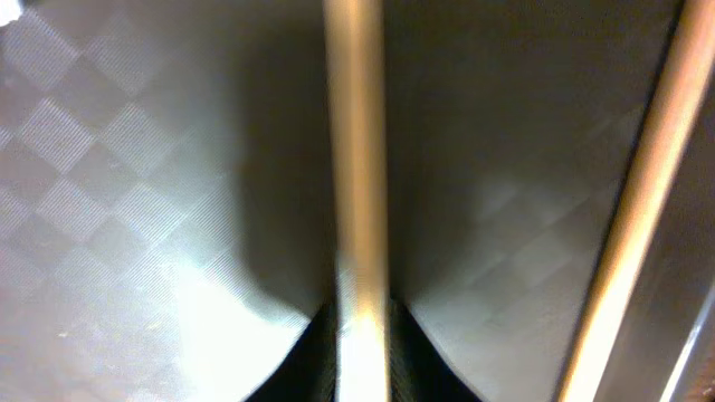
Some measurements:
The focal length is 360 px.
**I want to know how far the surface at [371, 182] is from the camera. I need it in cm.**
8.8 cm from the camera.

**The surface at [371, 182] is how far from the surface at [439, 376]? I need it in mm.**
approx 44 mm

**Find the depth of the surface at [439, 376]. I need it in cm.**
It's 6.1 cm away.

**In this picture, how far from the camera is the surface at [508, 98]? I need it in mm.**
82 mm, roughly.

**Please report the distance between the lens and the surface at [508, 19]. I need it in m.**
Maybe 0.077 m.

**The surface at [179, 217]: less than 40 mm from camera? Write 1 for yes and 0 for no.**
0

